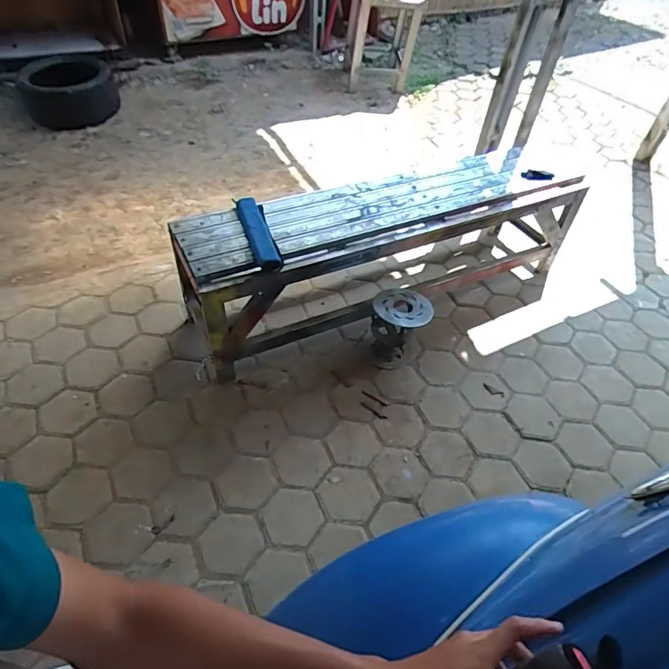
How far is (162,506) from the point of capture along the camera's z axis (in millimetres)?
1490

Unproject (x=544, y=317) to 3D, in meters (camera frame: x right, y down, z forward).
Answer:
(0.968, -0.077, 2.160)

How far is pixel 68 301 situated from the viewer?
200.2 cm

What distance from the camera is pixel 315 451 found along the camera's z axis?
1689 millimetres

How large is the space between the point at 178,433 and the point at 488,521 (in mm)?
1179

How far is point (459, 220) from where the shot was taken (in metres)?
1.832

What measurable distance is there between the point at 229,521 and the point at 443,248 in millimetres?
1647

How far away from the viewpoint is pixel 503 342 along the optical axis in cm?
207.7

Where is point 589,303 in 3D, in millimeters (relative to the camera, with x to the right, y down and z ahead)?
(1212, -146, 2225)

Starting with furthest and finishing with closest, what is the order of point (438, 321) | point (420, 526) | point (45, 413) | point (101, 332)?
point (438, 321), point (101, 332), point (45, 413), point (420, 526)

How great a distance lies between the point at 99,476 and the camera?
1521mm

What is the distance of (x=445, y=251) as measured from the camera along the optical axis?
2.423 meters

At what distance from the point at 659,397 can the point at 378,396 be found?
3.720ft

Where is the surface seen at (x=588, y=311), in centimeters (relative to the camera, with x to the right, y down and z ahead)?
(119.8, -11.0, 220.5)

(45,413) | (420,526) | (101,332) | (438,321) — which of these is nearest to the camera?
(420,526)

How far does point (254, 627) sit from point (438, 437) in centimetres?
143.9

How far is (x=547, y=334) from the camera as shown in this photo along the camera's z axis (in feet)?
6.924

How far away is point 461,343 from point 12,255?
2.173m

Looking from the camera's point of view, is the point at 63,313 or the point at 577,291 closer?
the point at 63,313

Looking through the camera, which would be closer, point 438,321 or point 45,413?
point 45,413

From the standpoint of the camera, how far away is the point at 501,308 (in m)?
2.213

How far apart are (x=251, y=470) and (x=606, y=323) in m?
1.724

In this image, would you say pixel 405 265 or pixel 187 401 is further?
pixel 405 265
